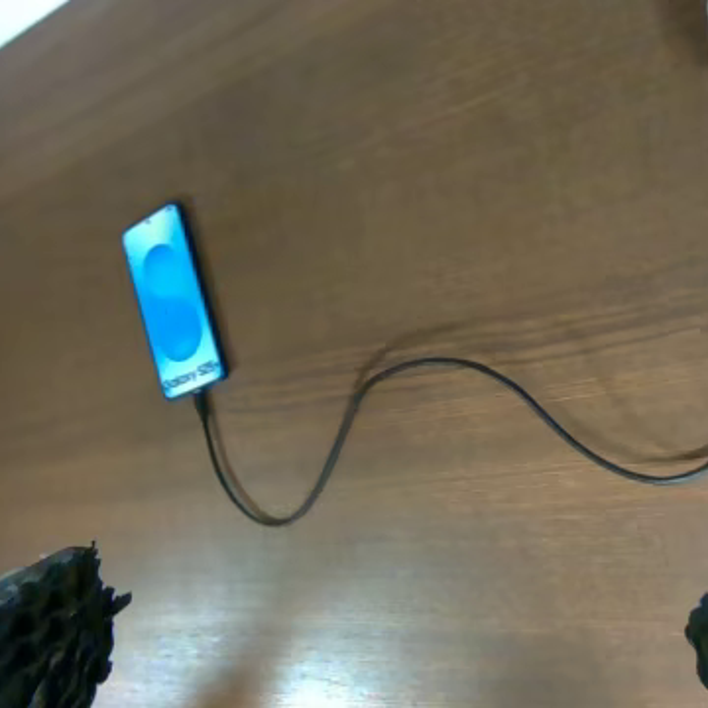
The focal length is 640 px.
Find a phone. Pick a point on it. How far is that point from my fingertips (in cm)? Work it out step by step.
Where the fingertips would meet: pixel (409, 586), depth ≈ 9.5 cm
Phone: pixel (183, 337), depth ≈ 54.2 cm
Ahead = object depth - fingertip depth = 54.2 - 9.5 = 44.7 cm
Right of the fingertips ≈ -19.3 cm
Down from the fingertips ≈ -4.8 cm
Straight-line distance = √(ahead² + right² + down²) = √(44.7² + (-19.3)² + (-4.8)²) = 48.9 cm
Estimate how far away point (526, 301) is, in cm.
42.1
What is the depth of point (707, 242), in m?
0.372
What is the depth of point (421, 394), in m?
0.457
